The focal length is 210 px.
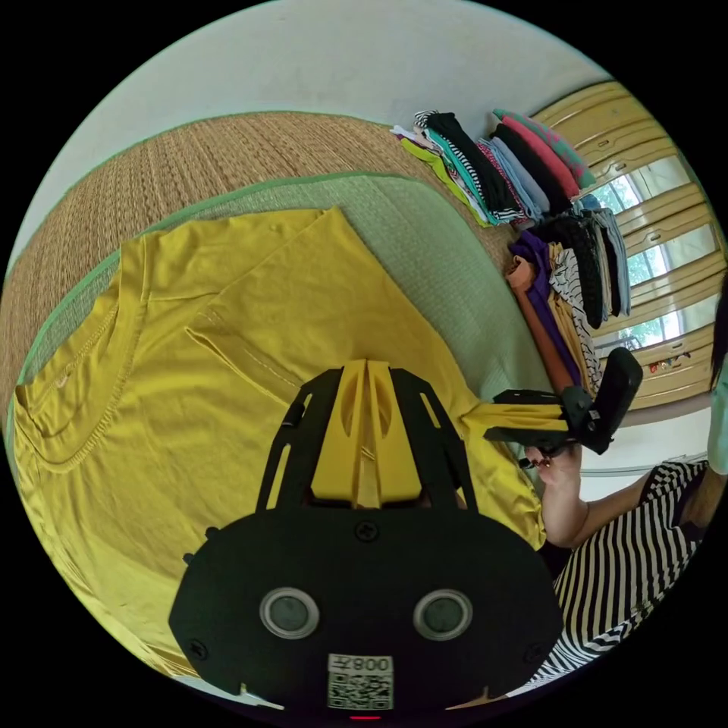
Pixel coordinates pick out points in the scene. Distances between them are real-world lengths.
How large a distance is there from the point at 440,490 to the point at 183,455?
5.23 inches

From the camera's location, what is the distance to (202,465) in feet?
0.31

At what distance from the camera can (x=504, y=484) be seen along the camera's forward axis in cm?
20.4

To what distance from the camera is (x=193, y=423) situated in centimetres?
9.6

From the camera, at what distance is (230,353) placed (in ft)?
0.37

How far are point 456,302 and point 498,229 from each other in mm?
382

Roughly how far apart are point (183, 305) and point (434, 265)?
24.3cm

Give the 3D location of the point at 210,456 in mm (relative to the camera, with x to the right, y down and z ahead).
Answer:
(-90, 50, 97)

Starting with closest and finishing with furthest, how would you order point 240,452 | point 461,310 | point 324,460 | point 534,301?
point 324,460 → point 240,452 → point 461,310 → point 534,301

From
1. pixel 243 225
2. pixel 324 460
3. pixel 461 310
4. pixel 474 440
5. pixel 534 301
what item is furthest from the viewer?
pixel 534 301

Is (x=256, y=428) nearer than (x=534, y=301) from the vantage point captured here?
Yes

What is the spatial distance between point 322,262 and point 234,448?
145mm

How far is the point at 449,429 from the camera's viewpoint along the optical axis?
81 millimetres

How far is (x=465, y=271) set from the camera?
25.4cm

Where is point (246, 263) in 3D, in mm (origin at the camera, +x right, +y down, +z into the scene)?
(-86, -76, 127)

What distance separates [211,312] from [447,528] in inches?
6.17

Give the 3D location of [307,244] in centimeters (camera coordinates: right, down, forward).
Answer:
(-4.7, -10.0, 15.1)

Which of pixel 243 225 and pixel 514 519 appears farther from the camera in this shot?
pixel 514 519

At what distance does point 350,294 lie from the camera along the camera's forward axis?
0.16 meters

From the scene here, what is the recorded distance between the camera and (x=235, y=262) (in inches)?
4.86

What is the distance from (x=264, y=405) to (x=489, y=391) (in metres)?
0.23

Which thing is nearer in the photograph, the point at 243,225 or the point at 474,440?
the point at 243,225

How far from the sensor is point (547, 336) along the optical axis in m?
0.30
